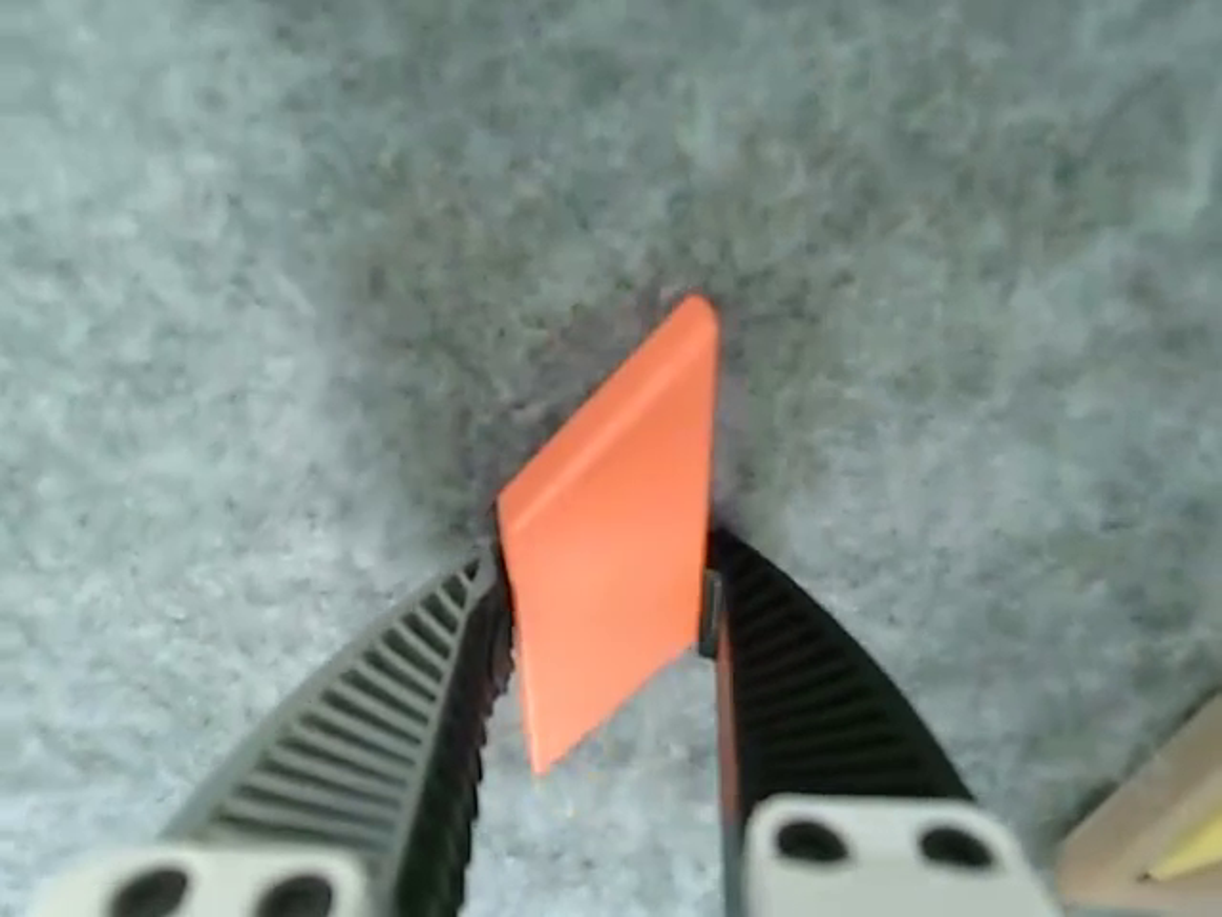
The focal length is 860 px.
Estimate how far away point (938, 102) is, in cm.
8.6
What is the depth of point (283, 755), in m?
0.085
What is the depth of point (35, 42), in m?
0.075
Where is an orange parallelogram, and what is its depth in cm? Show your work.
Pixel: (615, 516)
Edges: (499, 527), (707, 539)
Size in pixels = sqrt((707 - 499)^2 + (539 - 527)^2) = 208 px
Real size: about 2.6 cm
Depth = focal length * real size / size in pixels = 860 * 2.6 / 208 = 10.8 cm
